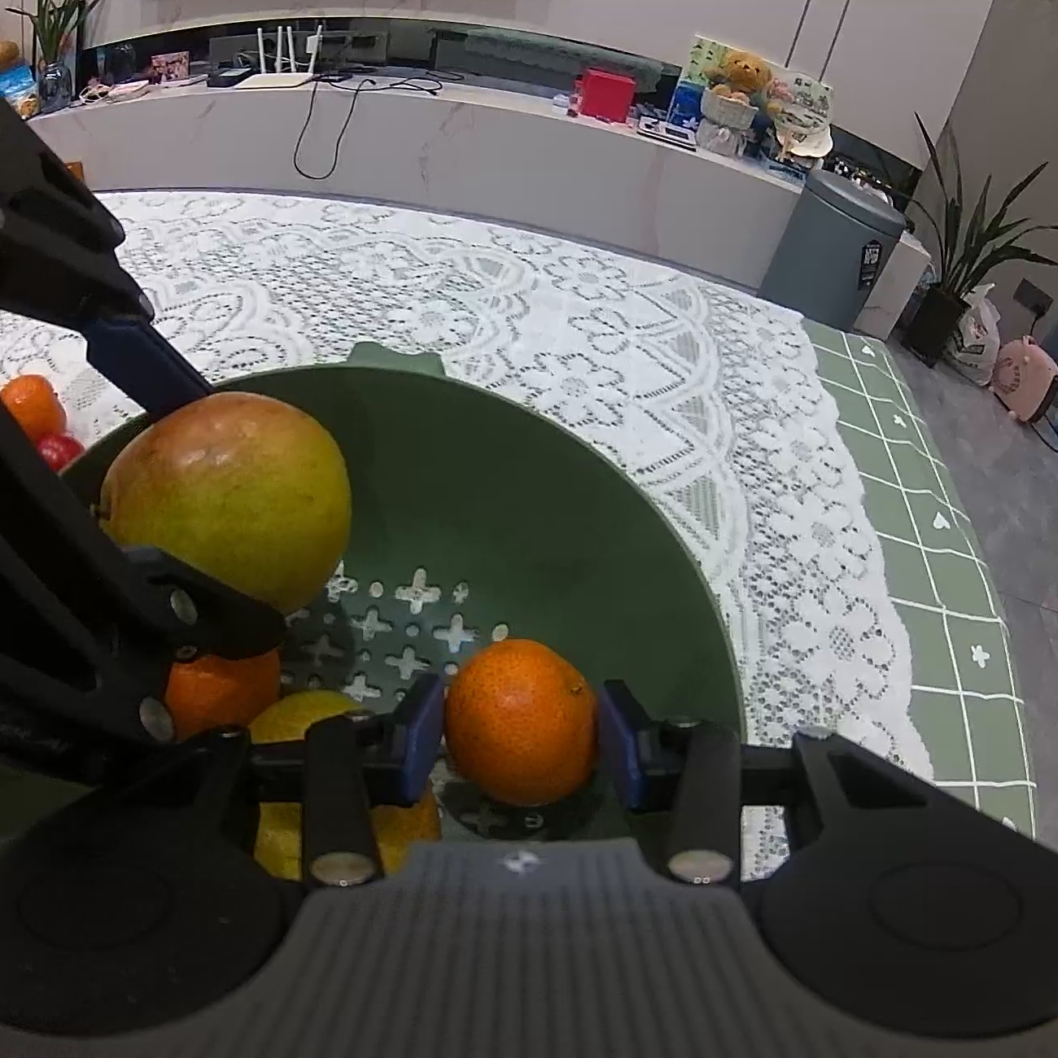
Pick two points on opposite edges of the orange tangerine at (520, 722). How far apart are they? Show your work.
Real size ≈ 4.2 cm
Edge pixels: (519, 806), (522, 639)
Size in the image = sqrt((522 - 519)^2 + (806 - 639)^2) = 167 px
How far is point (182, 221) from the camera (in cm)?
40.2
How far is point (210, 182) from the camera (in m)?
1.338
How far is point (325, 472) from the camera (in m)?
0.145
